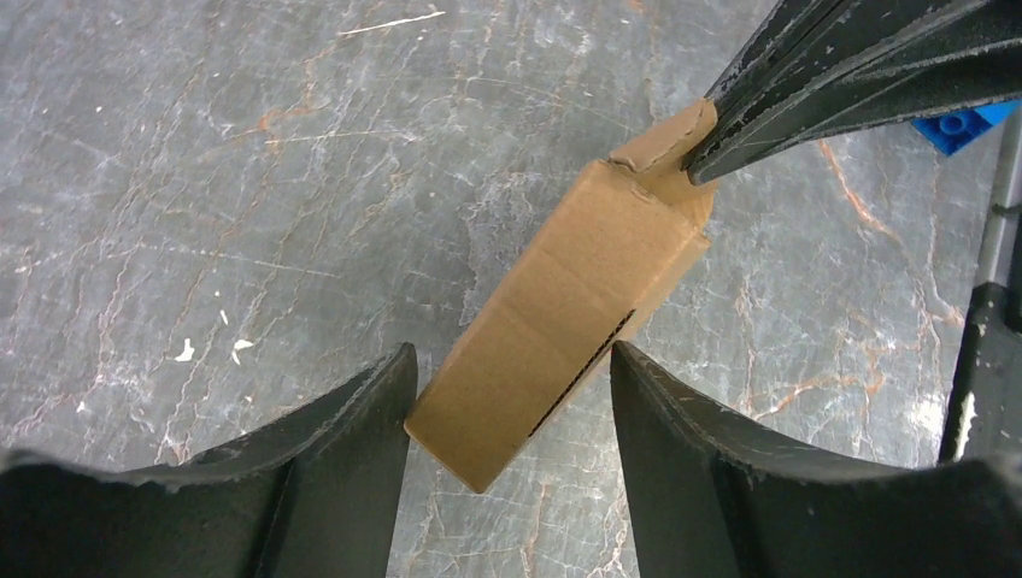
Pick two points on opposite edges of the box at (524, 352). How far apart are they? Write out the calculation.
Real span ≈ 9.0 cm
Endpoints: (437, 457), (677, 169)
Span in the image = sqrt((677 - 437)^2 + (457 - 169)^2) = 375 px
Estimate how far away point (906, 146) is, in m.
0.341
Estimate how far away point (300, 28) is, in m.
0.320
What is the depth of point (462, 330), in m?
0.261
